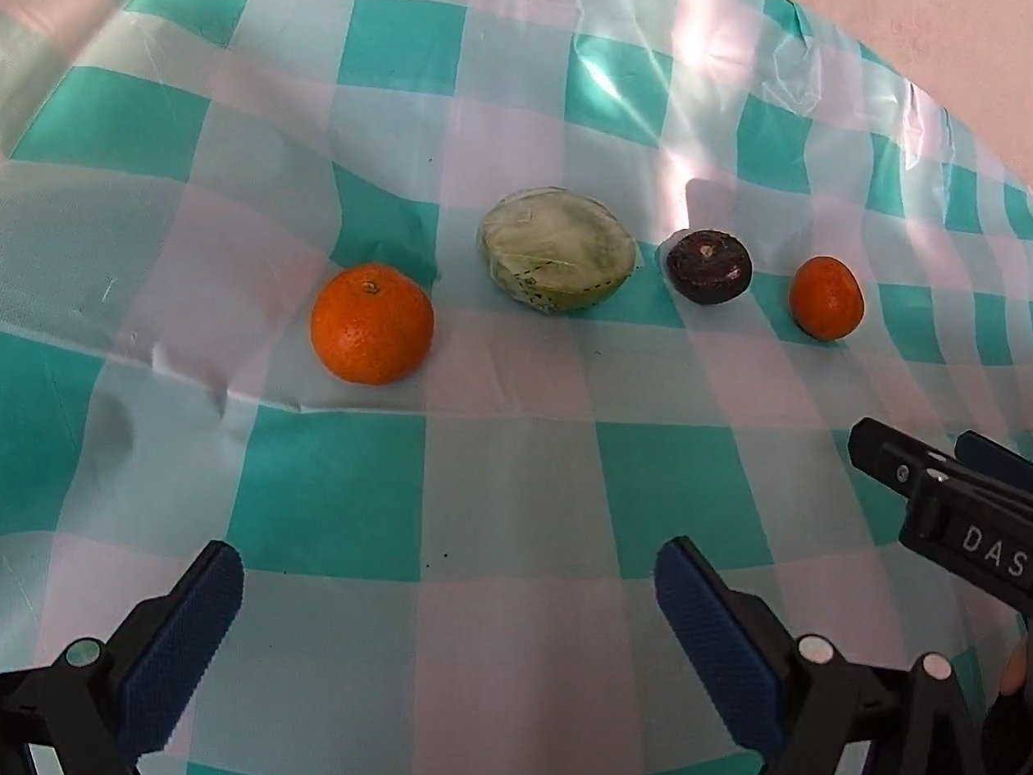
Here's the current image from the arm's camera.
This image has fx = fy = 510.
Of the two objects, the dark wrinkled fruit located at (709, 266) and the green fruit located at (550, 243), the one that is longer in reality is the green fruit.
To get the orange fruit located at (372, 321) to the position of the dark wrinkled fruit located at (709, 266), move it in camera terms 0.145 m to the right, 0.039 m up and 0.054 m forward.
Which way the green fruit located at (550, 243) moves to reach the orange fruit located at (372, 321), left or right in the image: left.
